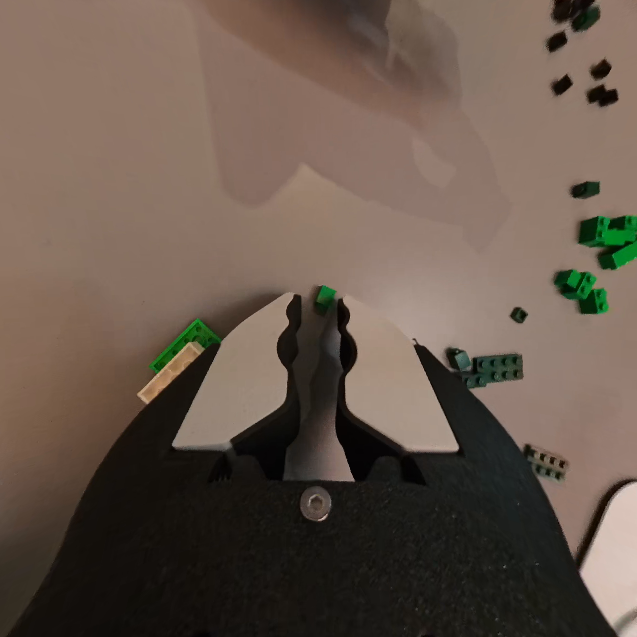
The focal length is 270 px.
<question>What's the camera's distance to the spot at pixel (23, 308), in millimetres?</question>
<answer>~125 mm</answer>
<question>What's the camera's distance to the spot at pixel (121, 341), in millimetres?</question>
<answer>~132 mm</answer>
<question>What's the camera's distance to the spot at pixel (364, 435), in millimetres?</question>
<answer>~67 mm</answer>
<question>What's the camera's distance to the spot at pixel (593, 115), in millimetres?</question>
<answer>~179 mm</answer>
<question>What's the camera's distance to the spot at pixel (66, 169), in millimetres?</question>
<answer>~127 mm</answer>
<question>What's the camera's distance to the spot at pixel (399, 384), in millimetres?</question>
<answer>~79 mm</answer>
